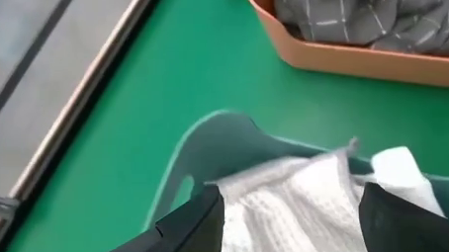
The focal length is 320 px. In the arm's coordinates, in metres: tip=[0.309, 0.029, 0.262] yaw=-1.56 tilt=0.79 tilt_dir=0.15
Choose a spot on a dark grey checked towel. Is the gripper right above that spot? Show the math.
Dark grey checked towel: pixel (432, 9)
Going straight down, the gripper lands at: (301, 248)
Offset right in the image ≈ 0.135 m
Offset up in the image ≈ 0.219 m
Image right, in the arm's axes = (cos(yaw), sin(yaw)) = (cos(-1.56), sin(-1.56)) = (0.011, -1.000)
Image up, in the arm's axes = (-sin(yaw), cos(yaw)) = (1.000, 0.011)
Move = offset right × image right + offset up × image up = 0.135 × (0.011, -1.000) + 0.219 × (1.000, 0.011) = (0.220, -0.133) m
New position = tip + move = (0.309, 0.029) + (0.220, -0.133) = (0.529, -0.104) m
Distance to move = √(0.220² + (-0.133)²) = 0.257 m
Lined up (within 0.02 m)? 0.257 ≥ 0.02, so no
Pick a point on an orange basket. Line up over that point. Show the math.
Orange basket: pixel (344, 59)
Going straight down, the gripper lands at: (301, 248)
Offset right in the image ≈ 0.053 m
Offset up in the image ≈ 0.197 m
Image right, in the arm's axes = (cos(yaw), sin(yaw)) = (cos(-1.56), sin(-1.56)) = (0.011, -1.000)
Image up, in the arm's axes = (-sin(yaw), cos(yaw)) = (1.000, 0.011)
Move = offset right × image right + offset up × image up = 0.053 × (0.011, -1.000) + 0.197 × (1.000, 0.011) = (0.198, -0.051) m
New position = tip + move = (0.309, 0.029) + (0.198, -0.051) = (0.507, -0.022) m
Distance to move = √(0.198² + (-0.051)²) = 0.204 m
Lined up before moving (within 0.02 m)? 0.204 ≥ 0.02, so no
